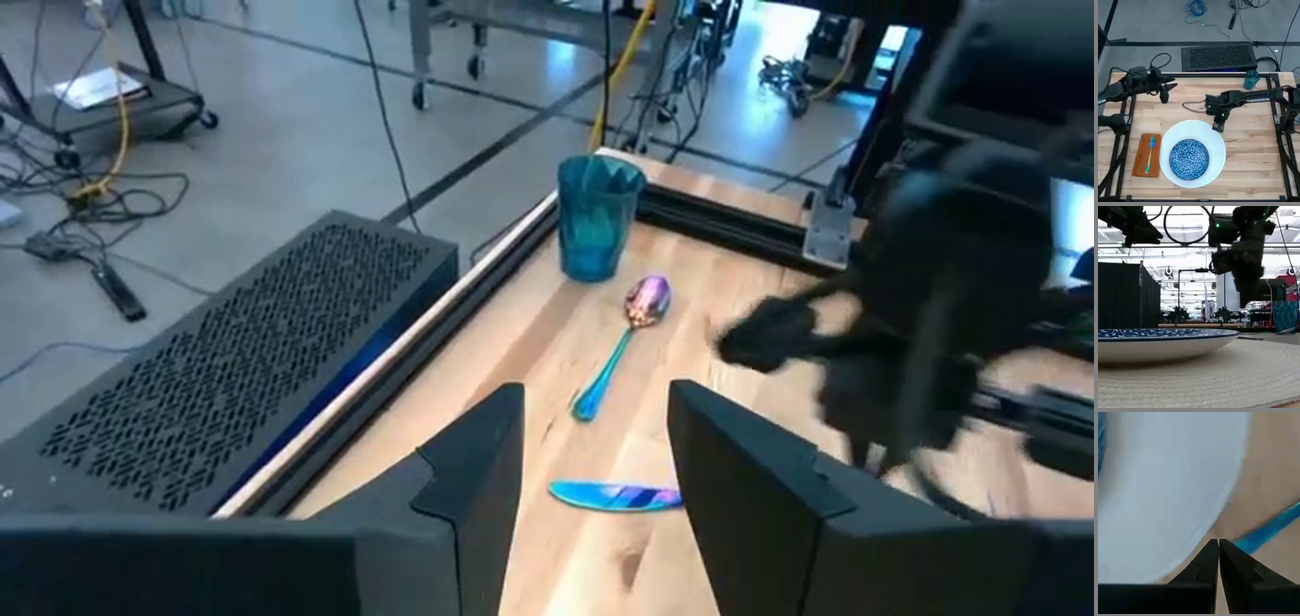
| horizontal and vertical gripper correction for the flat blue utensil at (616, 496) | right: 0.037 meters / down: 0.211 meters |
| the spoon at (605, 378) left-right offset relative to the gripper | right: 0.037 meters |
